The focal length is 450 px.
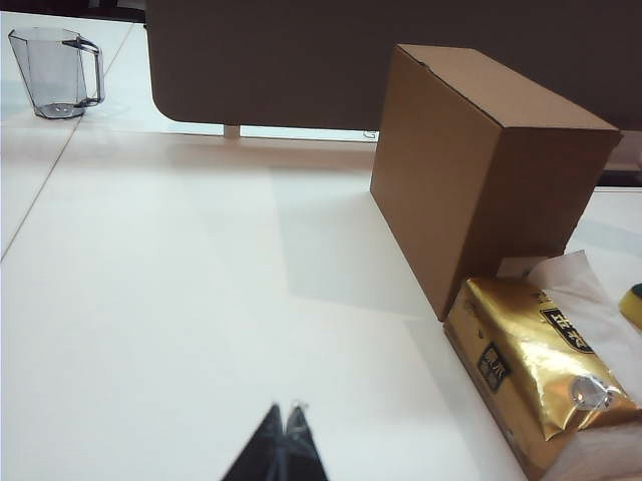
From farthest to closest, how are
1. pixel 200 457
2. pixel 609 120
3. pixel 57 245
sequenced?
pixel 609 120 > pixel 57 245 > pixel 200 457

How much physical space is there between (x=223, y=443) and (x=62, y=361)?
126 millimetres

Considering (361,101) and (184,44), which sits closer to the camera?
(184,44)

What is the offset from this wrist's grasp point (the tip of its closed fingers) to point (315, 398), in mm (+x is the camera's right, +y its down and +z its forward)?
(0, 68, 212)

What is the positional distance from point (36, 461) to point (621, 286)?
515mm

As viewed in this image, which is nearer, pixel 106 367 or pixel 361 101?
pixel 106 367

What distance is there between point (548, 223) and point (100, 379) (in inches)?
13.09

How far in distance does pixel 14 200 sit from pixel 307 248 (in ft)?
0.96

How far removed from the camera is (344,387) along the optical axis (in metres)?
0.32

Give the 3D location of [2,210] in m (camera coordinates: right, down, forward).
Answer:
(-0.313, -0.030, 0.437)

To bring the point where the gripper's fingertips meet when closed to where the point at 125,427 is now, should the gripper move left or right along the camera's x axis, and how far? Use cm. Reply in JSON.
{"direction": "left", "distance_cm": 11.2}

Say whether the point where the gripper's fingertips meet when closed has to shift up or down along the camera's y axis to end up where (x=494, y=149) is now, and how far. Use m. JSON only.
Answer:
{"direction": "up", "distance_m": 0.098}

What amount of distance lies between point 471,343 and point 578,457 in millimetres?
96

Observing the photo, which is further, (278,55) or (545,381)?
(278,55)

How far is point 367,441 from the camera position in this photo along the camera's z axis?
0.935ft

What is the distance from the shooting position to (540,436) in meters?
0.27

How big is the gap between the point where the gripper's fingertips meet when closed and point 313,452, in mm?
198

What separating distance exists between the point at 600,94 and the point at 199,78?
617 mm

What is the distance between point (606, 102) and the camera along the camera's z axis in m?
0.74

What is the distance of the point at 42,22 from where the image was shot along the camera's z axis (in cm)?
104.7

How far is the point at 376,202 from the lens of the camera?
544 mm

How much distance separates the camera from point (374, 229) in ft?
1.63

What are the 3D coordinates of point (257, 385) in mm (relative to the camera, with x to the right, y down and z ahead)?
(-49, 98, 309)

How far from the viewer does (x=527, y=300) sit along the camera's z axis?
0.32 meters

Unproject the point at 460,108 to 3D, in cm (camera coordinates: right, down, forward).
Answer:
(9.8, -10.0, 34.2)

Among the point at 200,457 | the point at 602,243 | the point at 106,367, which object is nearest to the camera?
the point at 200,457

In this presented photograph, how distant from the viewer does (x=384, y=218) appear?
518mm
